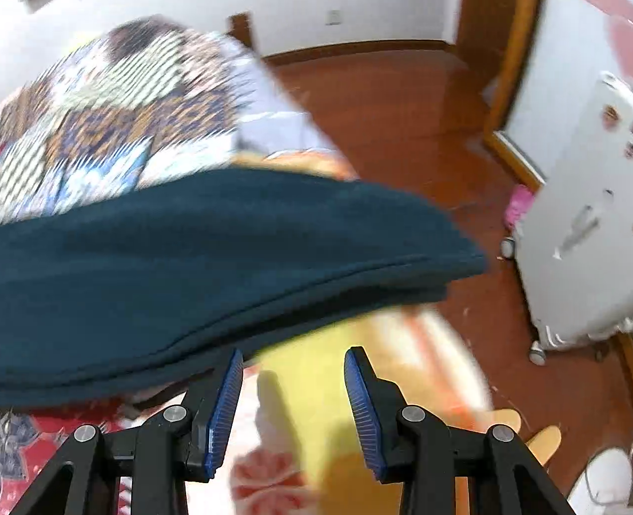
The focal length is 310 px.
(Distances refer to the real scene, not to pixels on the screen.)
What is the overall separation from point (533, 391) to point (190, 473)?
3.038 feet

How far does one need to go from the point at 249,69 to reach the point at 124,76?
0.254 m

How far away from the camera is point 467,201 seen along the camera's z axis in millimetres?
972

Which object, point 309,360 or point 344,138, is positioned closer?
point 309,360

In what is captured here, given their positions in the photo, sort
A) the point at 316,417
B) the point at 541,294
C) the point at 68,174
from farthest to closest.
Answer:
1. the point at 541,294
2. the point at 68,174
3. the point at 316,417

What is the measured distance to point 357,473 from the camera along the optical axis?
131 millimetres

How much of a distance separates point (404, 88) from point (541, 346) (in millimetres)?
1325

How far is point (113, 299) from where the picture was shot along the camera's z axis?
0.544 ft

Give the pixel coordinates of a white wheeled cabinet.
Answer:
(599, 230)

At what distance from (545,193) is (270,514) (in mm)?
834

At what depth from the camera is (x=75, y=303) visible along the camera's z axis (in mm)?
161

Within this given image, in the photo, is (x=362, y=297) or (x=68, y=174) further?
(x=68, y=174)

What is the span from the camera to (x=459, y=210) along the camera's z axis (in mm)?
951

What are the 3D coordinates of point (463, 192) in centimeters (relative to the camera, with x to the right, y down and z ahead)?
(52.5, -23.8, 99.3)

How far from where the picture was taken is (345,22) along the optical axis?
4.590ft

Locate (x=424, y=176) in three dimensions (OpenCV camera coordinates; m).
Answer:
(0.389, -0.295, 1.032)

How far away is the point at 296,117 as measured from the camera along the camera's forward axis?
1.301 feet

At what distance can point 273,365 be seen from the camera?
16.1 centimetres
